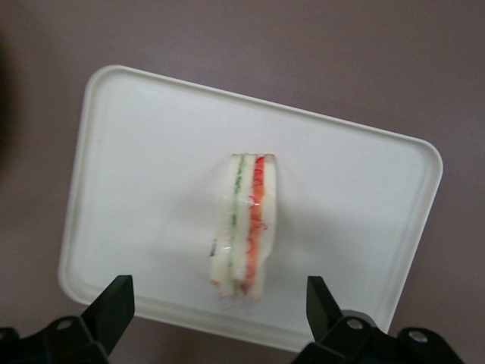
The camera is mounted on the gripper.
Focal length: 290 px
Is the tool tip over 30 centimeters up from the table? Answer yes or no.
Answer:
no
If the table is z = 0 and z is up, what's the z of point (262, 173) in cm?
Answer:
3.0 centimeters
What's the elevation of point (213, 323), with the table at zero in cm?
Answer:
0.0 centimeters
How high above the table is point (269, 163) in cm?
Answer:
1.8 centimeters
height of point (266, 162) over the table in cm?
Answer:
1.6 centimeters
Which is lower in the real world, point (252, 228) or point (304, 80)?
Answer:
point (304, 80)
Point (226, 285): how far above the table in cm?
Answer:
9.4 centimeters
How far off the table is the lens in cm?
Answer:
31.8 centimeters
